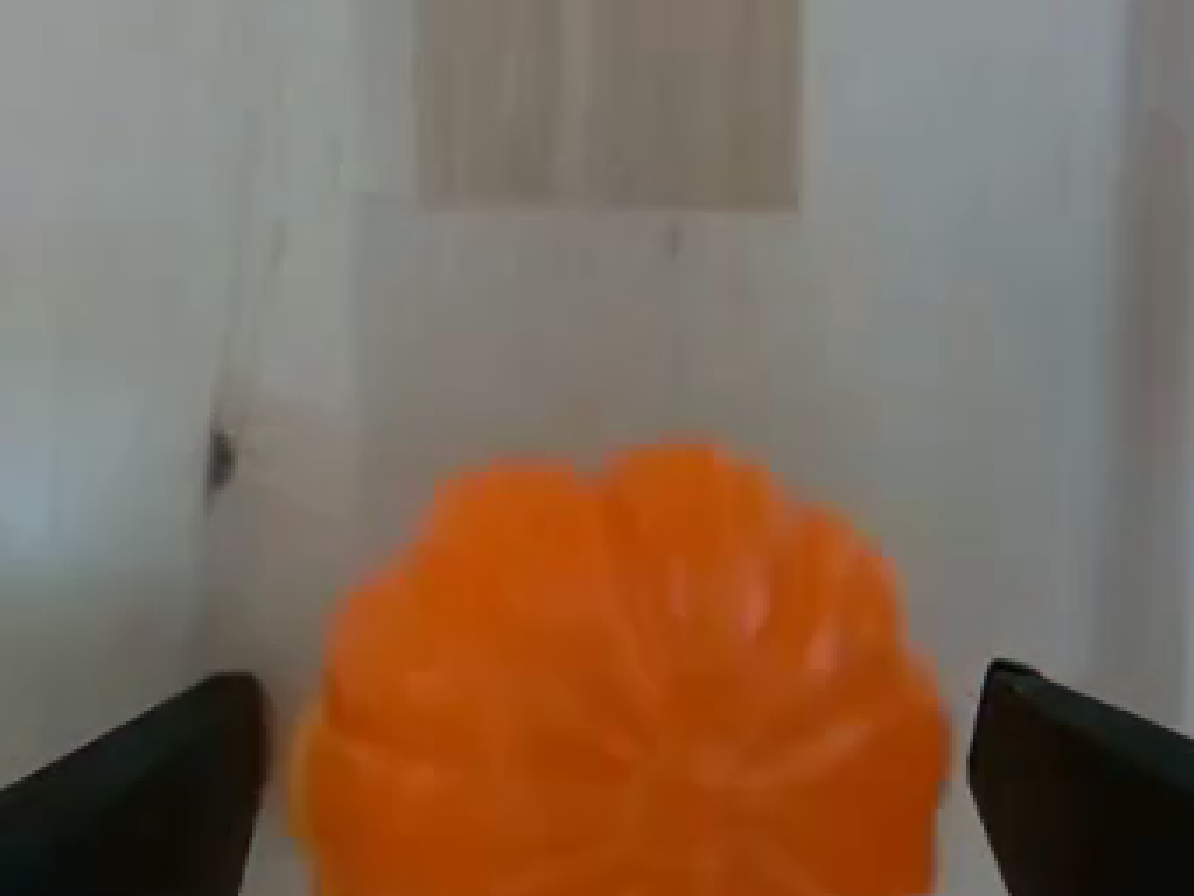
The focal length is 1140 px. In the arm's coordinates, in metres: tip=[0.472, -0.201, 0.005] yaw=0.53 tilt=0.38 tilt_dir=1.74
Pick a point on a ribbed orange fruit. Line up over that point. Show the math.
Ribbed orange fruit: at (618, 757)
Spot straight below the gripper: (605, 724)
Error right in the image ≈ -0.004 m
Error up in the image ≈ 0.001 m
Image right, in the arm's axes = (cos(yaw), sin(yaw)) = (cos(0.53), sin(0.53)) = (0.863, 0.506)
Image up, in the arm's axes = (-sin(yaw), cos(yaw)) = (-0.506, 0.863)
Move = error right × image right + error up × image up = -0.004 × (0.863, 0.506) + 0.001 × (-0.506, 0.863) = (-0.004, -0.001) m
New position = tip + move = (0.472, -0.201) + (-0.004, -0.001) = (0.468, -0.202) m
Length of the move = √((-0.004)² + (-0.001)²) = 0.004 m
Lined up to begin with (within 0.02 m)? 0.004 < 0.02, so yes
